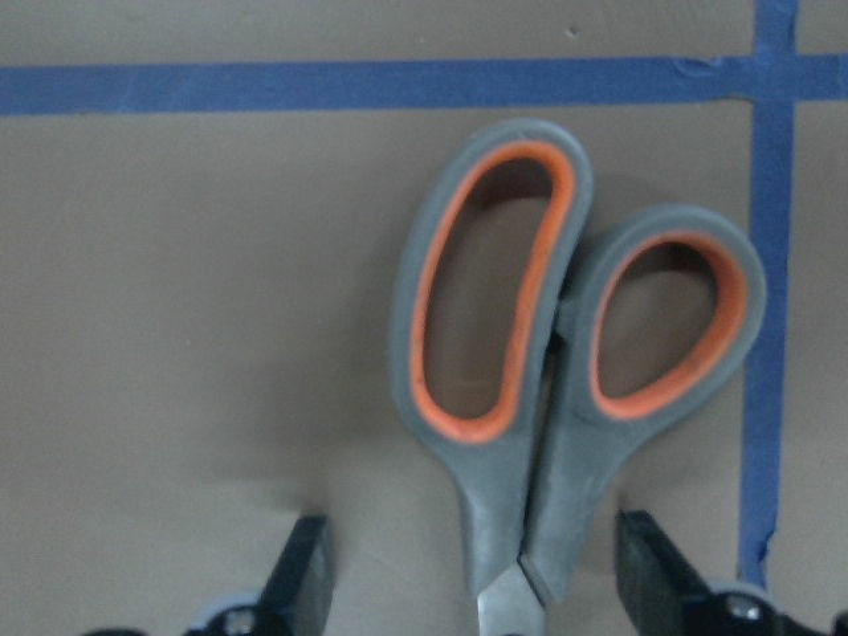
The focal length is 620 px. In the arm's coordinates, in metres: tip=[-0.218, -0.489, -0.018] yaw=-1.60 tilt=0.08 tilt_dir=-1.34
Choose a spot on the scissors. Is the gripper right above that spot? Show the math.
Scissors: at (528, 500)
Where the gripper would land: (472, 541)
Offset right in the picture ≈ 0.010 m
Offset up in the picture ≈ 0.017 m
Picture right, in the arm's axes = (cos(yaw), sin(yaw)) = (cos(-1.60), sin(-1.60)) = (-0.029, -1.000)
Picture up, in the arm's axes = (-sin(yaw), cos(yaw)) = (1.000, -0.029)
Move = offset right × picture right + offset up × picture up = 0.010 × (-0.029, -1.000) + 0.017 × (1.000, -0.029) = (0.017, -0.010) m
Target = tip + move = (-0.218, -0.489) + (0.017, -0.010) = (-0.201, -0.499) m
Distance to move = √(0.017² + (-0.010)²) = 0.01972 m
Lined up (within 0.02 m)? 0.01972 < 0.02, so yes
